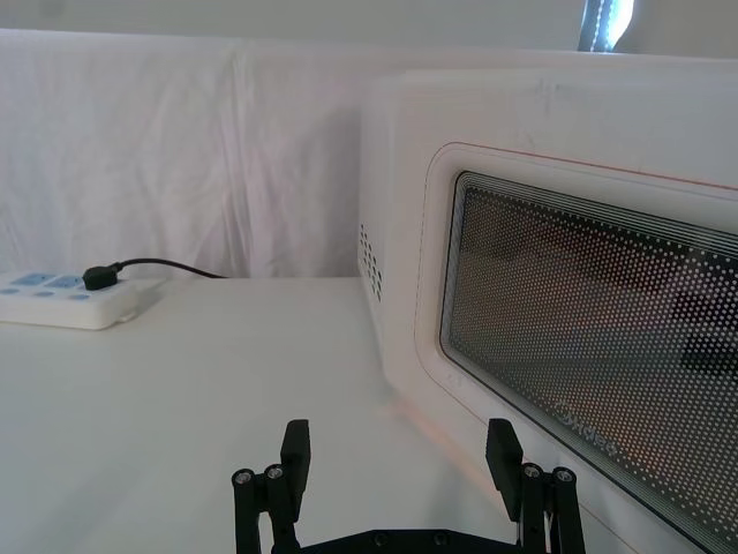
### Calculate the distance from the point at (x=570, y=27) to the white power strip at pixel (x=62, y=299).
90.6 cm

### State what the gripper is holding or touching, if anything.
The gripper is open and isn't holding anything.

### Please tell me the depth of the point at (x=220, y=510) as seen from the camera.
27.4 cm

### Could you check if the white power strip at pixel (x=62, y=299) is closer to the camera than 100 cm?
Yes

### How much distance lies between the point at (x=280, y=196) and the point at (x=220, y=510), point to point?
46.6 cm

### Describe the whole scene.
A white microwave with a dotted dark door window stands on the right of a white tabletop, with a pale cloth hanging behind it. On the left, a black plug sits in a white power strip with blue markings. Two black gripper fingers reach in from the bottom edge.

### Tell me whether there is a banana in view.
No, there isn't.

